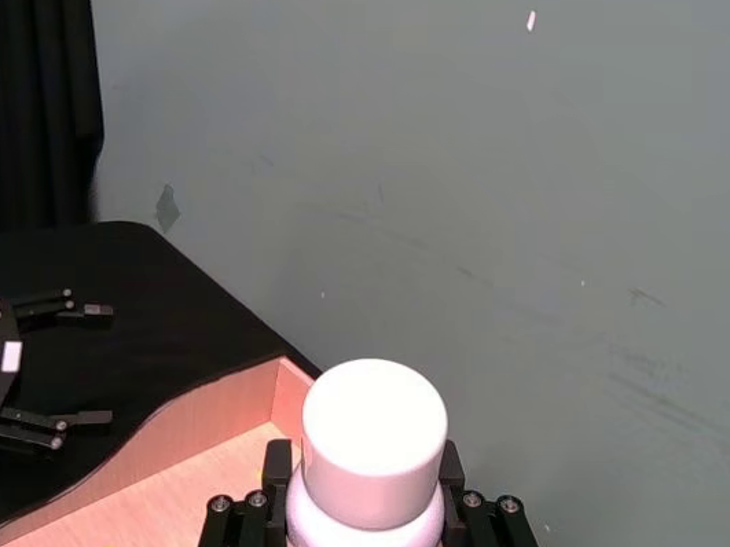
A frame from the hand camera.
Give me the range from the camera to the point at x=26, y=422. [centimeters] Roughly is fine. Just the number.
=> 28
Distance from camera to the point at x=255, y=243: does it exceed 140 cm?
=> no
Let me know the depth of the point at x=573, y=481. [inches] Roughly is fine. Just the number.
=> 16
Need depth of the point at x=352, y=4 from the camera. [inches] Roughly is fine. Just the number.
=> 18
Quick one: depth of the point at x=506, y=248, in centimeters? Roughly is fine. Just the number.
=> 41
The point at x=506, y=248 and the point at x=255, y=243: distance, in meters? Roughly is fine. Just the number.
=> 0.33
